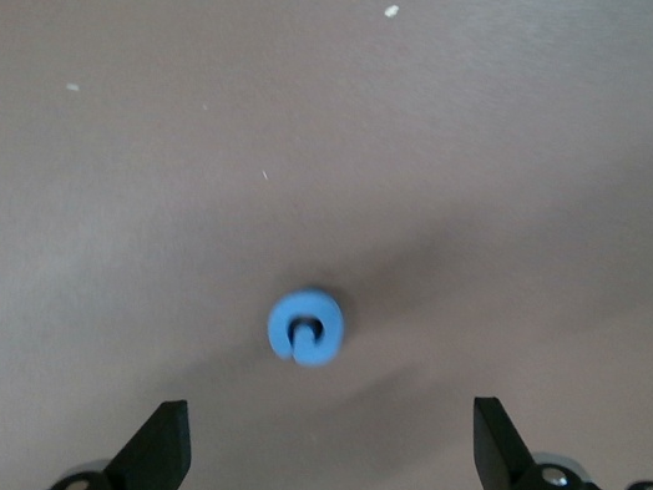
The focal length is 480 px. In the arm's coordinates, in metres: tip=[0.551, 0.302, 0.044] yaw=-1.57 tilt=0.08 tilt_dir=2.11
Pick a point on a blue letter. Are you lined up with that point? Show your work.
Blue letter: at (304, 326)
Where the gripper would land: (345, 349)
Gap right in the picture ≈ -0.016 m
Gap up in the picture ≈ 0.014 m
Picture right, in the arm's axes = (cos(yaw), sin(yaw)) = (cos(-1.57), sin(-1.57)) = (0.001, -1.000)
Picture up, in the arm's axes = (-sin(yaw), cos(yaw)) = (1.000, 0.001)
Move = gap right × picture right + gap up × picture up = -0.016 × (0.001, -1.000) + 0.014 × (1.000, 0.001) = (0.014, 0.016) m
Goal = tip + move = (0.551, 0.302) + (0.014, 0.016) = (0.565, 0.318) m
Length of the move = √(0.014² + 0.016²) = 0.021 m
Lined up (within 0.02 m)? 0.021 ≥ 0.02, so no
